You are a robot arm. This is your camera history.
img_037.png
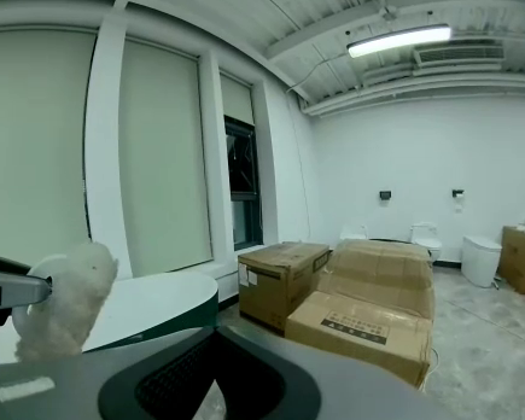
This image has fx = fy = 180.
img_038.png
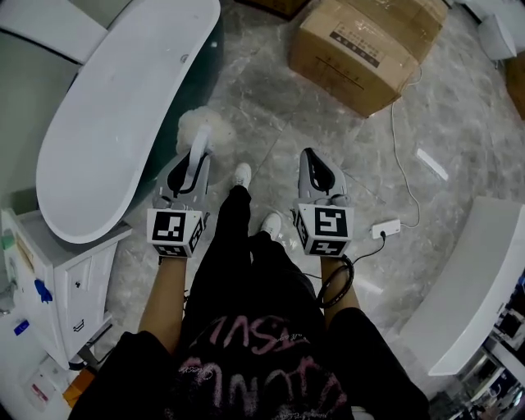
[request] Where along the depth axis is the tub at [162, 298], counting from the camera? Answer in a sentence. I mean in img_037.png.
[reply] The depth is 0.80 m.
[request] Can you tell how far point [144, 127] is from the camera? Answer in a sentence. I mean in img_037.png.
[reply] It's about 1.14 m away.
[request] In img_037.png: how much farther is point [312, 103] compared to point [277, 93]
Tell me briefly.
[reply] Just about 0.56 m.
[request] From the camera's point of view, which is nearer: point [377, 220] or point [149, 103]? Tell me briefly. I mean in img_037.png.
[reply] Point [149, 103], it seems.
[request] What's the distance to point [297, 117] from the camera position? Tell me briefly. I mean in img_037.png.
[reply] 2.70 m or so.
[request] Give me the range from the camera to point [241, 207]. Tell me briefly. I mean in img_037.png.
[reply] Roughly 2.20 m.
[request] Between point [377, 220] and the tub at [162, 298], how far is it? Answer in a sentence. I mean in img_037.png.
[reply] It's about 2.93 m.
